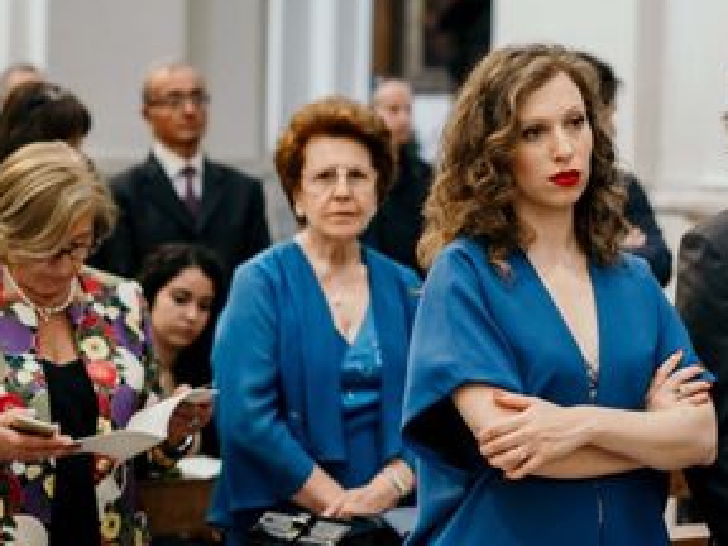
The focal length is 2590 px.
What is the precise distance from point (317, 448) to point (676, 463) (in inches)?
76.9

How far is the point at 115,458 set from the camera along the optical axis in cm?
514

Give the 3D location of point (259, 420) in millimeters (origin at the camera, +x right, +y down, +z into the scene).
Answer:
(-238, 336, 5900)

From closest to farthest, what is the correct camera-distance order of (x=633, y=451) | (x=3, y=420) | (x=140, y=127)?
(x=633, y=451), (x=3, y=420), (x=140, y=127)

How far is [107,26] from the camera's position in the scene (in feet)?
46.9

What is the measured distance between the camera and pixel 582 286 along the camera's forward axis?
4330mm

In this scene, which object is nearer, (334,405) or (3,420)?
(3,420)

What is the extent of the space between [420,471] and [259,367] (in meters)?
1.67

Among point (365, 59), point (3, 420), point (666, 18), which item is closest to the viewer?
point (3, 420)

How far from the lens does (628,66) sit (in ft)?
33.3

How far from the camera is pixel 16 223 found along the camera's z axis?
16.9ft

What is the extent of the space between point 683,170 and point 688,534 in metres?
4.27

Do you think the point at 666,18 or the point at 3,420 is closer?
the point at 3,420

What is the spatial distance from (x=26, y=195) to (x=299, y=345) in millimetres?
1038

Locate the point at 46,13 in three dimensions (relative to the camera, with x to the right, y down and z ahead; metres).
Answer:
(-1.72, -1.41, 14.15)

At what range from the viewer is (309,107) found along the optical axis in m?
6.14

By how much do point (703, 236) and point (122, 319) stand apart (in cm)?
147

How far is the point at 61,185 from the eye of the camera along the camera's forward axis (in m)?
5.16

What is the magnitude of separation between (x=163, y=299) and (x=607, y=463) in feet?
10.3

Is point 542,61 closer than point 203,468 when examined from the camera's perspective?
Yes

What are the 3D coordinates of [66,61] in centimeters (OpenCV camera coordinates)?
(-161, -115, 1415)

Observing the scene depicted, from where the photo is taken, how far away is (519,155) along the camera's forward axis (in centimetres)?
427

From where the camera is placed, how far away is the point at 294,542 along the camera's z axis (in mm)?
5355
